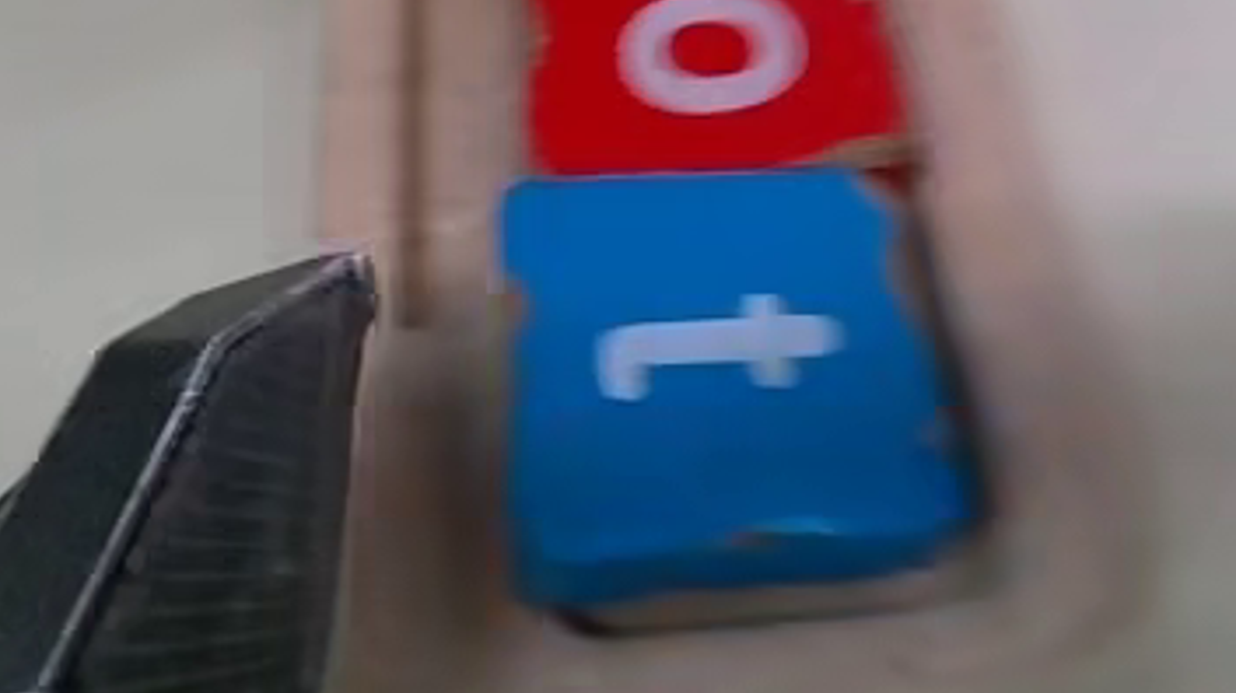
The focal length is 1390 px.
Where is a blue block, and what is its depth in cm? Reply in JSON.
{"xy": [730, 411], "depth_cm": 9.7}
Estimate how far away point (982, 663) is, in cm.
9.6
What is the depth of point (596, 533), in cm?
9.3
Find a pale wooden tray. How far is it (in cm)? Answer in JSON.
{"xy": [442, 656], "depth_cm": 9.8}
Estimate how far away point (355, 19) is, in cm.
13.0
